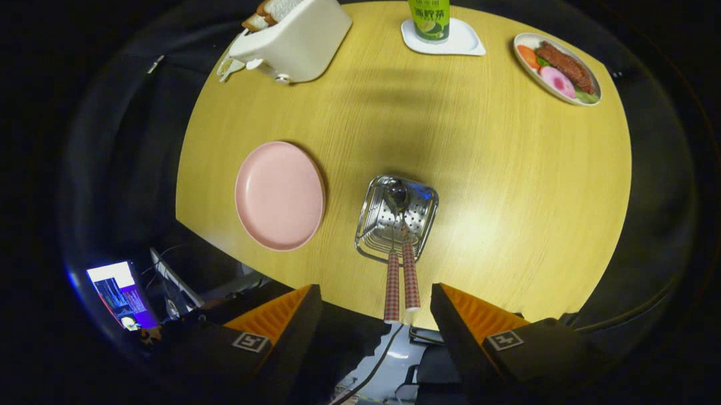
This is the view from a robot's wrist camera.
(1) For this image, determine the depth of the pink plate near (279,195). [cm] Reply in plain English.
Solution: The pink plate near (279,195) has a depth from the camera of 38.7cm.
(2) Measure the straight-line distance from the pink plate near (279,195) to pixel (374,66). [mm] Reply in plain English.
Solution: The distance separating the pink plate near (279,195) and pixel (374,66) is roughly 320mm.
